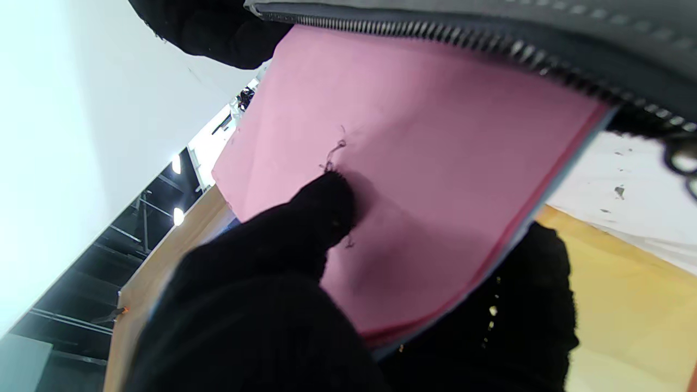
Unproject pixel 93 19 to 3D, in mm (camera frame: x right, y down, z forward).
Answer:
(-666, -470, 766)

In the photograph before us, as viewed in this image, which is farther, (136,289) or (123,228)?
(123,228)

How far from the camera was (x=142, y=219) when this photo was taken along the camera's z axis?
12.002 feet

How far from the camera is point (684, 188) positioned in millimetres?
261

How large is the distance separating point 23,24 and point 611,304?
126.5 centimetres

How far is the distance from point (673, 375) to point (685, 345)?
0.123ft

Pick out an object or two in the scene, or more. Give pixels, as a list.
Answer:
- zipper (463, 40)
- pink paper (425, 164)

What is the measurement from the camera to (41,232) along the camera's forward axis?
984 mm

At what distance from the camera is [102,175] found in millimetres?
1003

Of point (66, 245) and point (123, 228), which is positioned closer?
point (66, 245)

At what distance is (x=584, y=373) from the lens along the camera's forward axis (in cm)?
32.5

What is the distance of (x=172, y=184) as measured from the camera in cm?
438.8

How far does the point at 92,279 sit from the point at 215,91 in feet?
7.441

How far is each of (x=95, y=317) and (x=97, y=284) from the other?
25.6 centimetres

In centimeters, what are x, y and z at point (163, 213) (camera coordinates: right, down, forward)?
(-250.9, 20.0, 404.6)

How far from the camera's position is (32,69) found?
2.439ft

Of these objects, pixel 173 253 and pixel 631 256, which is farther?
pixel 173 253

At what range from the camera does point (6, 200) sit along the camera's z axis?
867 millimetres
